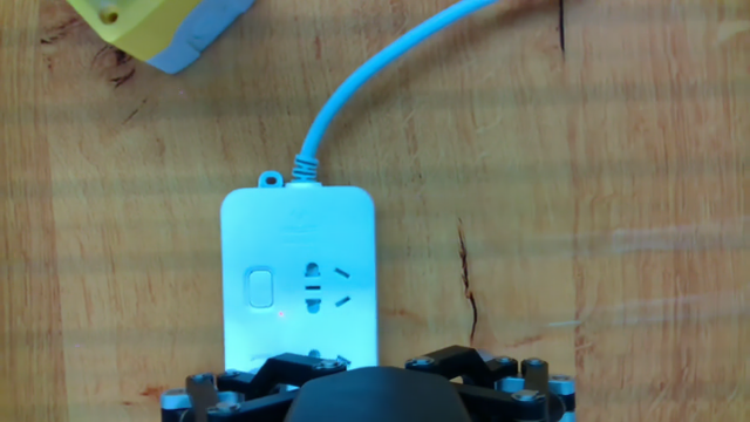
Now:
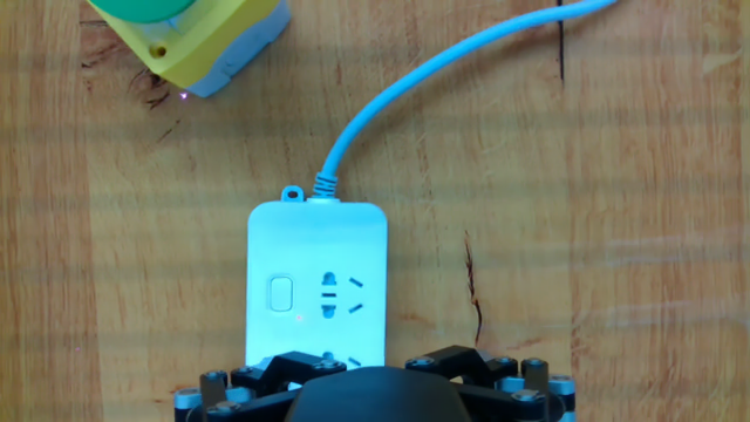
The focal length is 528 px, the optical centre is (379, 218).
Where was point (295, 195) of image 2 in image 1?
[274, 181]
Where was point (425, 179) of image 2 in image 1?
[414, 162]
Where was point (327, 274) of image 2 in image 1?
[310, 265]
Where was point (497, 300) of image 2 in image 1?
[493, 293]
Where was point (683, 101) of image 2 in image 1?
[697, 73]
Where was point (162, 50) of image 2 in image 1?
[113, 16]
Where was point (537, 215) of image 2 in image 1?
[536, 199]
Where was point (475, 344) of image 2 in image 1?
[470, 341]
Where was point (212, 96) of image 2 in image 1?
[181, 73]
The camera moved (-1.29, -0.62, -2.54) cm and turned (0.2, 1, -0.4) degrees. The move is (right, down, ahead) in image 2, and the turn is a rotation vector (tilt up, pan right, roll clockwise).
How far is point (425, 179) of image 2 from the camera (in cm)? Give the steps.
Same point in image 1: (414, 162)
Lens distortion: small
Corrected for the turn = (414, 162) rotated by (-0.2, -1, 0.4) degrees = (405, 164)
Parallax in x = 405 − 425 = -20 px
Pixels from centre = 405 − 379 = 26 px
Depth = (focal length × move right − pixels from centre × move ahead) / parallax = (528 × (-1.29) − 26 × (-2.54)) / (-20) = (-681.12 − (-66.04)) / (-20) = -615.08 / (-20) = 30.8 cm
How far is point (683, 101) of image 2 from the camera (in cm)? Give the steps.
Same point in image 1: (697, 73)
Lens distortion: small
Corrected for the turn = (697, 73) rotated by (-0.2, -1, 0.4) degrees = (685, 79)
Parallax in y = 79 − 101 = -22 px
Pixels from centre = 79 − 218 = -139 px
Depth = (focal length × move down − pixels from centre × move ahead) / parallax = (528 × (-0.62) − (-139) × (-2.54)) / (-22) = (-327.36 − 353.06) / (-22) = -680.42 / (-22) = 30.9 cm
